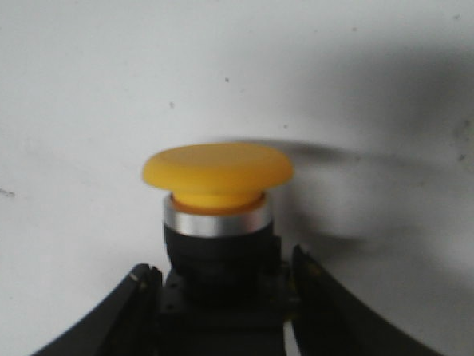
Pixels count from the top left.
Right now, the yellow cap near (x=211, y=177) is 0.040m from the gripper tips.
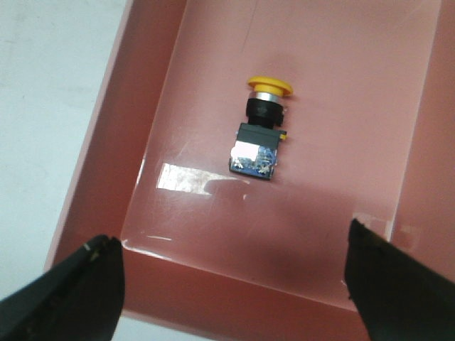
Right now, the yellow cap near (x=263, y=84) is 0.183m from the gripper tips.
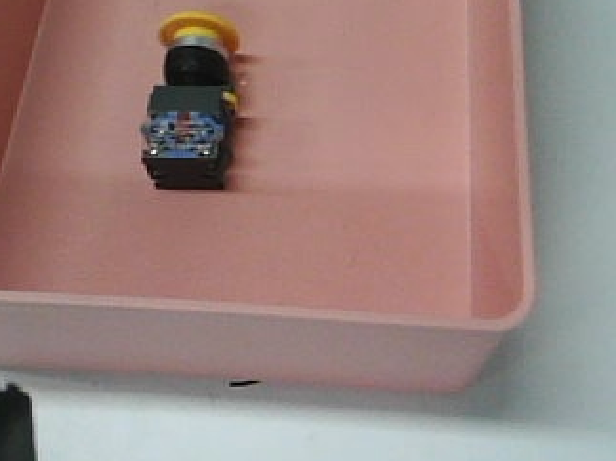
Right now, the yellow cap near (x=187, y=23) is 0.340m from the gripper tips.
